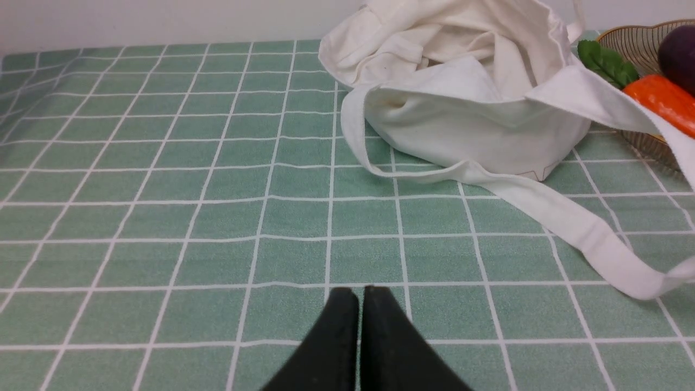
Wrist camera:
point x=539, y=233 observed depth (inches) = 12.6
point x=463, y=258 compared to point x=99, y=124, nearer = point x=463, y=258
point x=38, y=131 or point x=593, y=107 farther away = point x=38, y=131
point x=671, y=265 vs point x=21, y=155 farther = point x=21, y=155
point x=539, y=233 / point x=38, y=131 distance (inches) = 16.0
